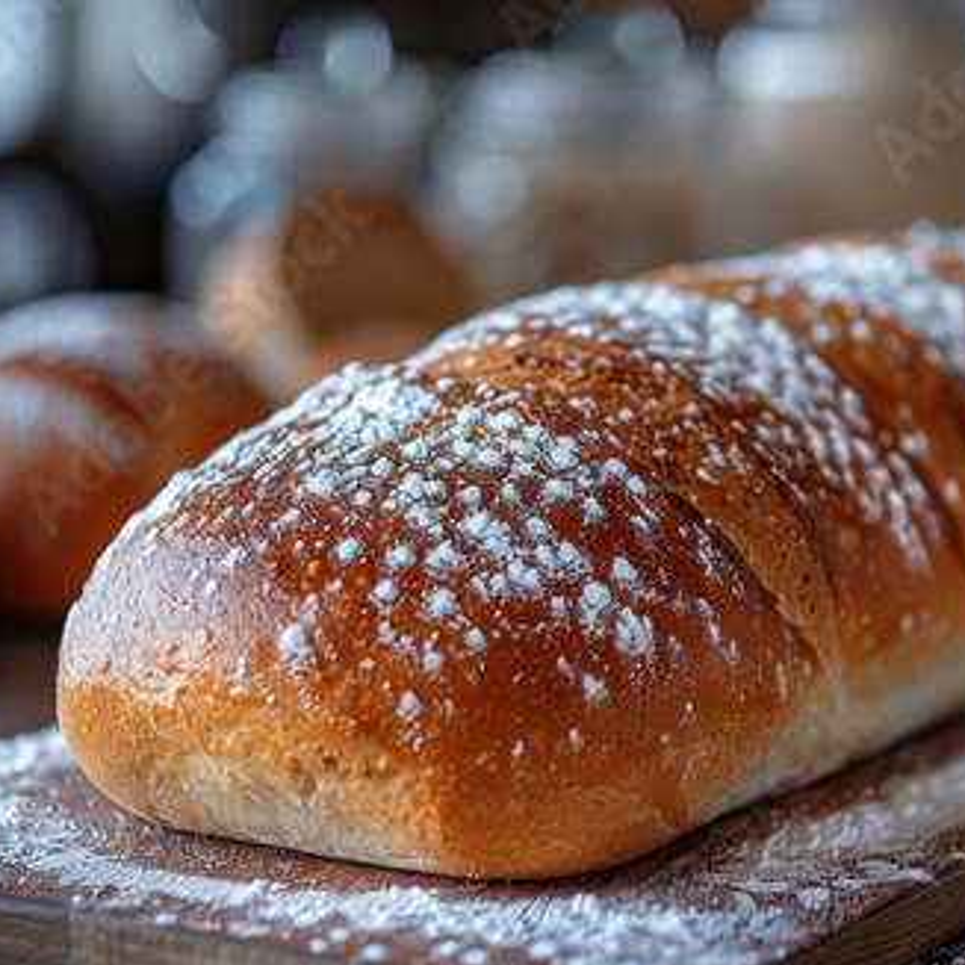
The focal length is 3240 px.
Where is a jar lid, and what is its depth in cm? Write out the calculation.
Pixel: (582, 98)
Edges: (461, 98), (715, 95)
Apparent span = √((715 − 461)² + (98 − 95)²) = 254 px
Actual span ≈ 8.5 cm
Depth = focal length × actual span ÷ apparent span = 3240 × 8.5 ÷ 254 = 108.4 cm
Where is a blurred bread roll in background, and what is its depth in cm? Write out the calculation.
Pixel: (334, 290)
Edges: (211, 320), (452, 258)
Apparent span = √((452 − 211)² + (320 − 258)²) = 249 px
Actual span ≈ 8.4 cm
Depth = focal length × actual span ÷ apparent span = 3240 × 8.4 ÷ 249 = 109.3 cm
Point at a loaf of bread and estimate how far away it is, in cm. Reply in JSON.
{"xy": [644, 556], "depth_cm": 68.1}
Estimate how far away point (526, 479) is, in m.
0.683
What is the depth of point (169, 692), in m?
0.671
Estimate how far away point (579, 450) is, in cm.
69.3
